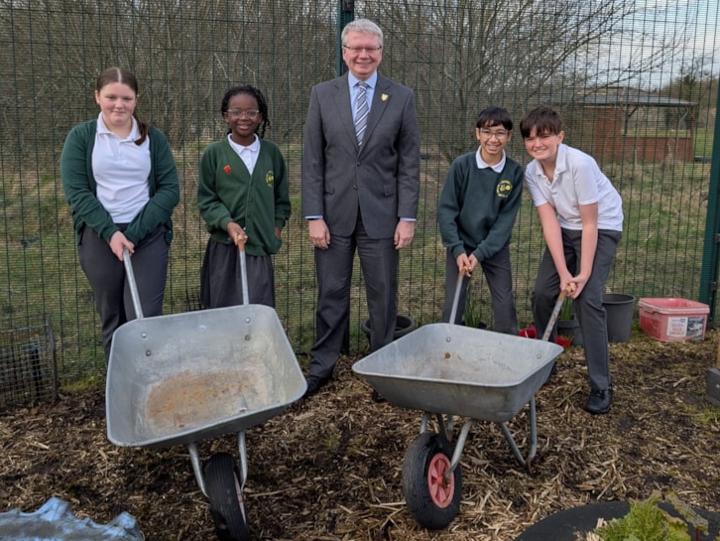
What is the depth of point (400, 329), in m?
4.43
